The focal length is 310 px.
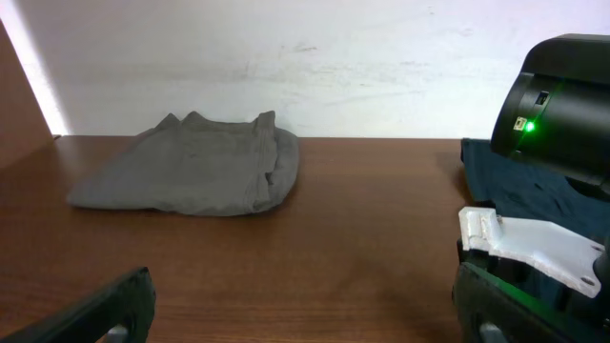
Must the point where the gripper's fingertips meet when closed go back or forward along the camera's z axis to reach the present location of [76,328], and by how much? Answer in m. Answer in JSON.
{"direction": "back", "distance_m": 0.031}

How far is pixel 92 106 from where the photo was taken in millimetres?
620

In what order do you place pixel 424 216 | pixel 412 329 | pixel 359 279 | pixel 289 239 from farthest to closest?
pixel 424 216, pixel 289 239, pixel 359 279, pixel 412 329

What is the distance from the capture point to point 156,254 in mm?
343

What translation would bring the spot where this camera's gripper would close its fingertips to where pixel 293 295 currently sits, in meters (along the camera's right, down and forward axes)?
(-0.012, 0.085, 0.200)

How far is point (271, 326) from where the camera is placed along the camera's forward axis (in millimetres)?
268

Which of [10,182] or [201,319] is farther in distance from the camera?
[10,182]

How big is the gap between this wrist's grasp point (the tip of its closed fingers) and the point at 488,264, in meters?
0.162

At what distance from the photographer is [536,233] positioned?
0.670 ft

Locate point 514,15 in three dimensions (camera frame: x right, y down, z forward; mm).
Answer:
(347, -262, 512)

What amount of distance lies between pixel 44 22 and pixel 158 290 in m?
0.559

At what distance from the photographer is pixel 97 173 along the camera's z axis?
465 millimetres

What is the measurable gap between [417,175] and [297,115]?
258 millimetres

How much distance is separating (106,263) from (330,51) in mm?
462

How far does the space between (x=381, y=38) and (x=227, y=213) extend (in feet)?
1.298

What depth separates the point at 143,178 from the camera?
0.447m

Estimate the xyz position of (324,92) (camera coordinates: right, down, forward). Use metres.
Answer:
(0.034, -0.151, 0.589)

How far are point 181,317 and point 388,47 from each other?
0.511 meters

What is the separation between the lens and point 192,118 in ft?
1.993

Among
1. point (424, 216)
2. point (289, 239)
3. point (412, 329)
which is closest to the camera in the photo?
point (412, 329)

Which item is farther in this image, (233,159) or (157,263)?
(233,159)

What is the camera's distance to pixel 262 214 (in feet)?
1.334

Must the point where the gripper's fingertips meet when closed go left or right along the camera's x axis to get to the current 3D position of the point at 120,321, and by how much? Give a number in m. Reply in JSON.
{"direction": "left", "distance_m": 0.047}

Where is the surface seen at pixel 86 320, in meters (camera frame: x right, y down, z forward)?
(-0.048, 0.032, 0.067)

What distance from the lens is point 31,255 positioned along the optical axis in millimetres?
342

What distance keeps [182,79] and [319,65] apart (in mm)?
262

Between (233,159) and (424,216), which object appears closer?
(424,216)
